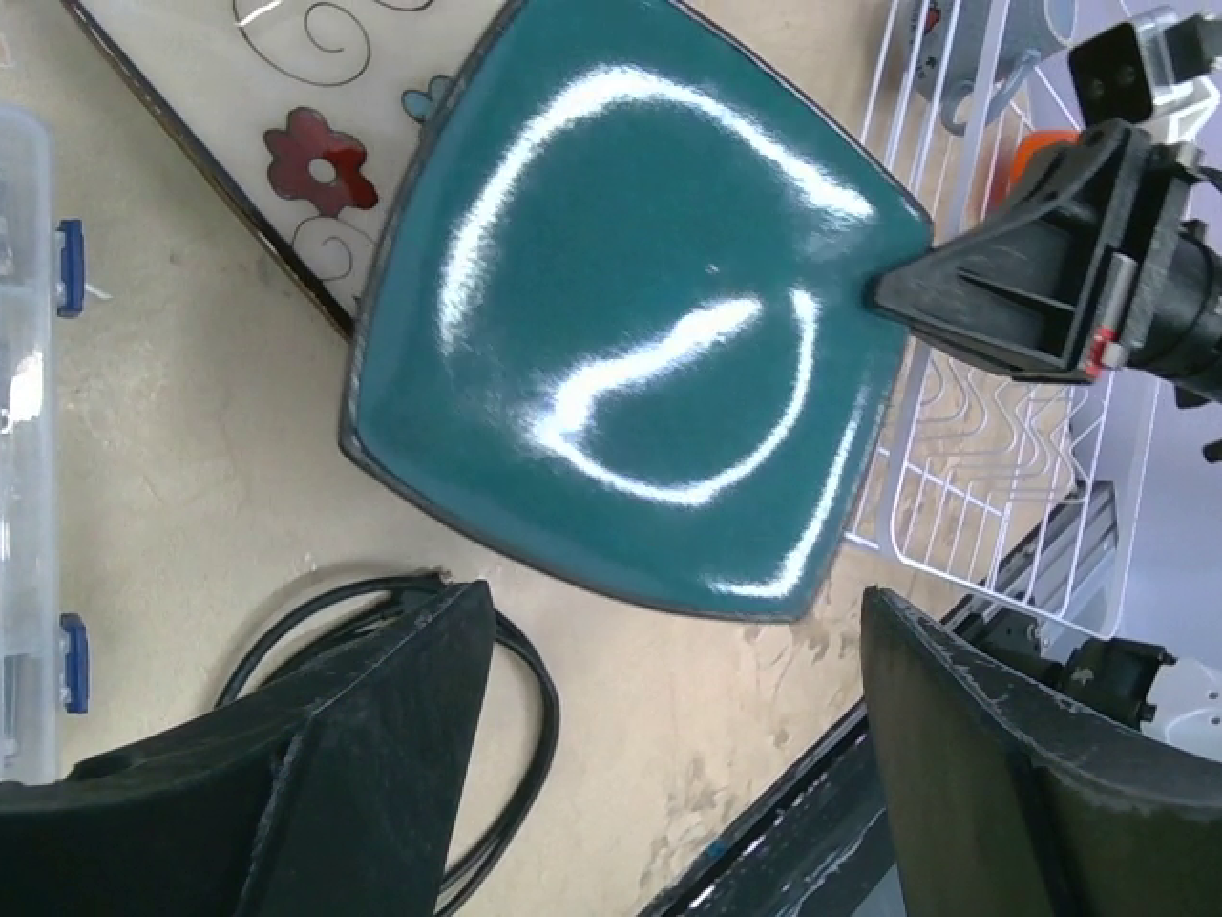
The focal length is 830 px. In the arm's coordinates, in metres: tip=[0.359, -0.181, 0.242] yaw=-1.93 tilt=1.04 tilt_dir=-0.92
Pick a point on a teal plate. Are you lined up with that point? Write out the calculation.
Teal plate: pixel (623, 367)
Going straight down, the gripper lands at: (294, 514)
Gap right in the image ≈ 0.060 m
Gap up in the image ≈ 0.051 m
Image right, in the arm's axes = (cos(yaw), sin(yaw)) = (cos(-1.93), sin(-1.93)) = (-0.352, -0.936)
Image up, in the arm's axes = (-sin(yaw), cos(yaw)) = (0.936, -0.352)
Move = gap right × image right + gap up × image up = 0.060 × (-0.352, -0.936) + 0.051 × (0.936, -0.352) = (0.027, -0.074) m
Target = tip + move = (0.359, -0.181) + (0.027, -0.074) = (0.386, -0.255) m
Length of the move = √(0.027² + (-0.074)²) = 0.079 m
Lined up (within 0.02 m)? 0.079 ≥ 0.02, so no
